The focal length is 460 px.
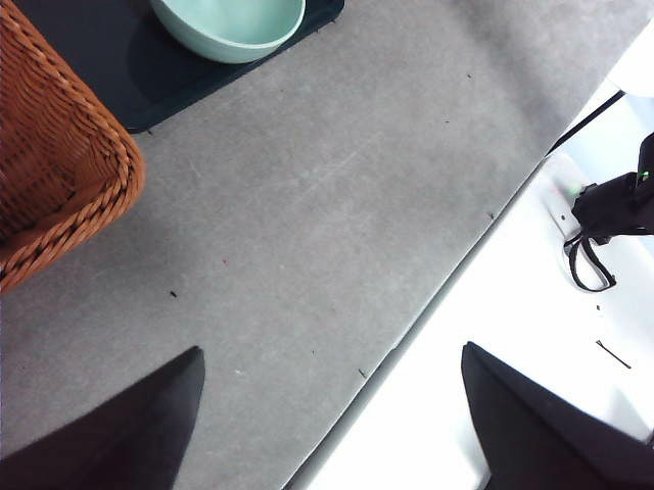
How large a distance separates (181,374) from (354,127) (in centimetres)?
35.7

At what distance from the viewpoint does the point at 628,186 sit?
47.2 cm

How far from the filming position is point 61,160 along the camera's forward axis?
0.30m

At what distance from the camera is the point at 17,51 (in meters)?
0.27

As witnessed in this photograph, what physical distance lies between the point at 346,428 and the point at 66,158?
27.0 cm

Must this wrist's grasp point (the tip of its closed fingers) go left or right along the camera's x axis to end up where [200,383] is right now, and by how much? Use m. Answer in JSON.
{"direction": "left", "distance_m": 0.035}

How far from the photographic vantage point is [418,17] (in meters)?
0.50

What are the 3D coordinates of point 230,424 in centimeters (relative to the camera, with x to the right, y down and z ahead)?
(-7.2, 12.4, 32.2)

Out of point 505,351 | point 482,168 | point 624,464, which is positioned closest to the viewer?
point 624,464

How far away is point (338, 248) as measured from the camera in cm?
39.1

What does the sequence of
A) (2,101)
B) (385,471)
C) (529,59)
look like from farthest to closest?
1. (529,59)
2. (385,471)
3. (2,101)

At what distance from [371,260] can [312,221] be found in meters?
0.06

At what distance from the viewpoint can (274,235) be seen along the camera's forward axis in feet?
1.21

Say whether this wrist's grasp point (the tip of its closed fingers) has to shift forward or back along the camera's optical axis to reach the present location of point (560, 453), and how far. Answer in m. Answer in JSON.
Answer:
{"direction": "back", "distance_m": 0.046}

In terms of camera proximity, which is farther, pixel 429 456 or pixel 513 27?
pixel 513 27

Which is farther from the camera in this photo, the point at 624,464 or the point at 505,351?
the point at 505,351

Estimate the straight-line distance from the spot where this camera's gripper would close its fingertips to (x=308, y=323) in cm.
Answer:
24.4

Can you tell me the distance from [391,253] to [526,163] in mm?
216

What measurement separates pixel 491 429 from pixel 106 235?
291mm

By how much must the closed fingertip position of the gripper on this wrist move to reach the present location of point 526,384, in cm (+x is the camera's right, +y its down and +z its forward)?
(3.9, -0.1, -2.7)

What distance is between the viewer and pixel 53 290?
0.30m

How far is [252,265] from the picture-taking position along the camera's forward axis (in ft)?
1.17

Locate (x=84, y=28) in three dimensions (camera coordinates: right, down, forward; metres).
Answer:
(-0.184, -0.160, 0.341)

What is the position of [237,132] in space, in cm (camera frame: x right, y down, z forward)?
(-7.9, -9.2, 37.8)

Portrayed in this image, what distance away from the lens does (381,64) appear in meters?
0.46

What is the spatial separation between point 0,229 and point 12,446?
0.13 metres

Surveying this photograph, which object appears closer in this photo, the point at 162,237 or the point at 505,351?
the point at 162,237
